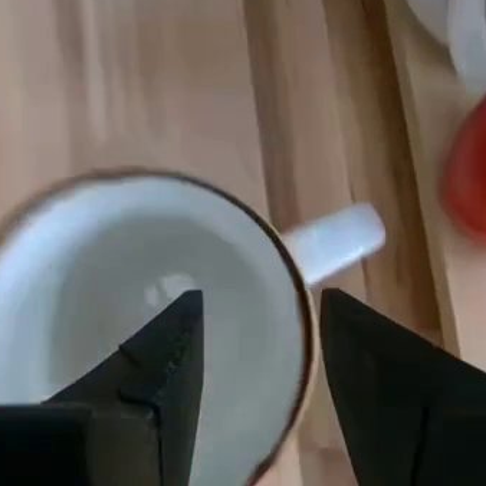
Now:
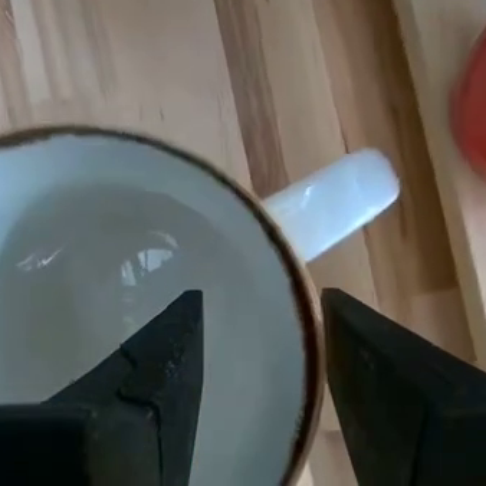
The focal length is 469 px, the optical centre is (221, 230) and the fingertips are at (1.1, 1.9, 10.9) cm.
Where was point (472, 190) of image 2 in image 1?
[454, 247]
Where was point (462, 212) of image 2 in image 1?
[444, 263]
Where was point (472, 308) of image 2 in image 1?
[449, 342]
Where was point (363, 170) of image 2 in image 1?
[358, 217]
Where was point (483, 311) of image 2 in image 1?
[458, 344]
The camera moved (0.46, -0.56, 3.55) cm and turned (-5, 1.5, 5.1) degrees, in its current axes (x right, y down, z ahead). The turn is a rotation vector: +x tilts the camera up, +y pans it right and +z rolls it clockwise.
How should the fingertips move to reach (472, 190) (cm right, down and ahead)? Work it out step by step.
Same point in image 1: (454, 247)
Lens distortion: small
Corrected for the turn = (454, 247) rotated by (5, -1.5, -5.1) degrees = (438, 186)
Parallax in x = 438 - 472 = -34 px
Pixels from centre = 438 - 221 = 217 px
Depth = (focal length * move right - pixels from centre * move ahead) / parallax = (469 * 0.46 - 217 * 3.55) / (-34) = (215.74 - 770.35) / (-34) = -554.61 / (-34) = 16.3 cm
Right of the camera = (x - centre x) * depth / focal length = (472 - 221) * 16.3 / 469 = 8.7 cm
Down from the camera = (y - centre y) * depth / focal length = (190 - 230) * 16.3 / 469 = -1.4 cm
From the fingertips = (right, down, depth) - fingertips = (8.7, -1.4, 16.3) - (1.1, 1.9, 10.9) = (7.6, -3.3, 5.4) cm
Between the fingers? no
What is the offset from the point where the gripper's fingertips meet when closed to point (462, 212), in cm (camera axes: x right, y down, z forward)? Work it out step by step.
Same point in image 1: (444, 263)
Lens distortion: small
Corrected for the turn = (444, 263) rotated by (5, -1.5, -5.1) degrees = (429, 203)
Parallax in x = 429 - 462 = -33 px
Pixels from centre = 429 - 221 = 208 px
Depth = (focal length * move right - pixels from centre * move ahead) / parallax = (469 * 0.46 - 208 * 3.55) / (-33) = (215.74 - 738.4) / (-33) = -522.66 / (-33) = 15.8 cm
Right of the camera = (x - centre x) * depth / focal length = (462 - 221) * 15.8 / 469 = 8.1 cm
Down from the camera = (y - centre y) * depth / focal length = (212 - 230) * 15.8 / 469 = -0.6 cm
From the fingertips = (right, down, depth) - fingertips = (8.1, -0.6, 15.8) - (1.1, 1.9, 10.9) = (7.0, -2.5, 4.9) cm
Between the fingers? no
